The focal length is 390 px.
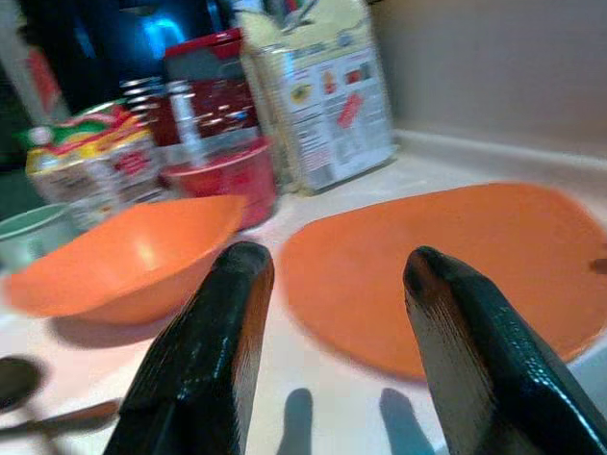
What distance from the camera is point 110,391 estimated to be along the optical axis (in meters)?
0.260

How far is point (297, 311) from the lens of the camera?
27.7 centimetres

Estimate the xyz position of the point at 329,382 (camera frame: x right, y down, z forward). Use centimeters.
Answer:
(1.5, 8.8, 22.2)

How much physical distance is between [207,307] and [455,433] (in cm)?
5.5

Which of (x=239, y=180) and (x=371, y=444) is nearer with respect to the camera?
(x=371, y=444)

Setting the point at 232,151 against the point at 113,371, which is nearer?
the point at 113,371

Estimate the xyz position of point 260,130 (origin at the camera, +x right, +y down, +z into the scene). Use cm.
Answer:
(-5.7, -13.0, 52.1)

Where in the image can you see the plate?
(460,254)

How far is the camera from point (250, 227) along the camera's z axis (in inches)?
18.07

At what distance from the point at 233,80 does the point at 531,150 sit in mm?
376

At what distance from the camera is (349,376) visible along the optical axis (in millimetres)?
222

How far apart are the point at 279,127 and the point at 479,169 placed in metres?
0.236

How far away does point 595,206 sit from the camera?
1.003 feet

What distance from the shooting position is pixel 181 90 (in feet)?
1.642

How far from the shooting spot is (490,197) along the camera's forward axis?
0.349 metres

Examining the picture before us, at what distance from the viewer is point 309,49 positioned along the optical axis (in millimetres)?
446

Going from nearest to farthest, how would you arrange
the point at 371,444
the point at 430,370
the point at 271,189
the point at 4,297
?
1. the point at 430,370
2. the point at 371,444
3. the point at 4,297
4. the point at 271,189

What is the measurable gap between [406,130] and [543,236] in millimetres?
294
